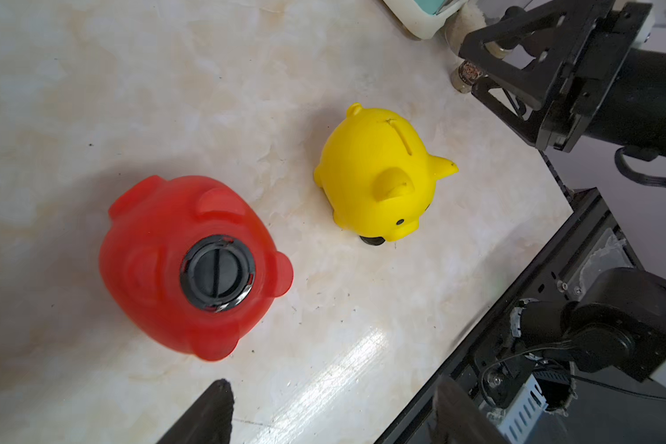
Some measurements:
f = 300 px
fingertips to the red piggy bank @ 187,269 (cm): 12
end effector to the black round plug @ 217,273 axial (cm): 9
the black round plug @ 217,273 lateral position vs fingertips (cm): 7 left
